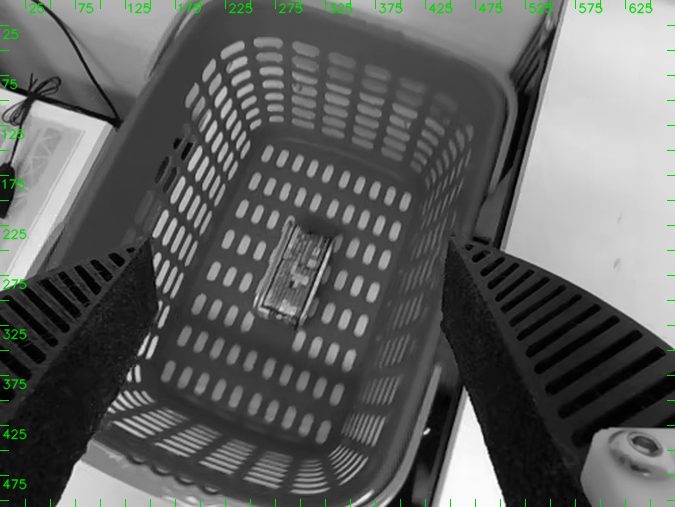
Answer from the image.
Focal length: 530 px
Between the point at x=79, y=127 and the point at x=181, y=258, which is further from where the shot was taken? The point at x=79, y=127
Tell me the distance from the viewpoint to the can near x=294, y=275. 50.2 centimeters
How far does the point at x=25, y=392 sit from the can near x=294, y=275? 42.1 centimeters
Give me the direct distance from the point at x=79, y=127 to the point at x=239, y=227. 26.4 centimeters
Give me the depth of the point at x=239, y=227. 57.2 centimeters
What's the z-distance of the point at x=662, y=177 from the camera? 35.7 centimeters
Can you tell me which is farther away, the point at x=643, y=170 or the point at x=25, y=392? The point at x=643, y=170
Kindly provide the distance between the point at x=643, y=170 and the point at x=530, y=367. 32.8 centimeters
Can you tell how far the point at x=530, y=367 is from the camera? 9.0 centimeters
